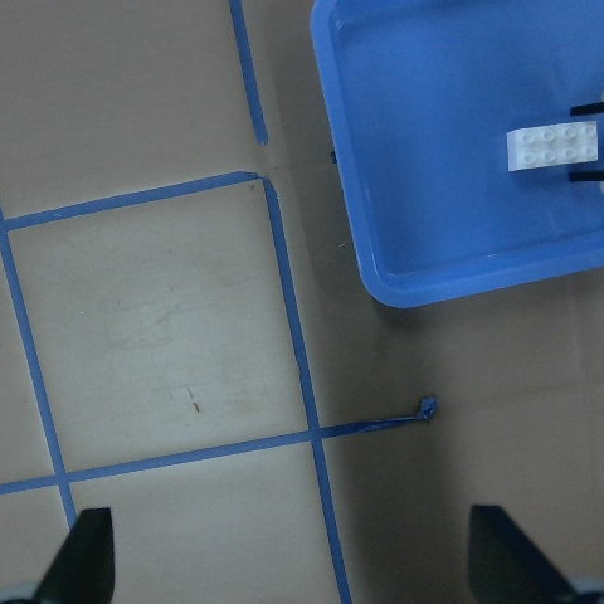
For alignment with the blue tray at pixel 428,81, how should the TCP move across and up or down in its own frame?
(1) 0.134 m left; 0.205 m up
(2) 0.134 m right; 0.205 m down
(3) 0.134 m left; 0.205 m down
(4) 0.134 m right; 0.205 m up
4
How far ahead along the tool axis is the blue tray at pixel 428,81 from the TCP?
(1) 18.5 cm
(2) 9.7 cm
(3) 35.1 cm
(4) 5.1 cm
3
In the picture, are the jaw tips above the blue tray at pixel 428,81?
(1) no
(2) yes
1
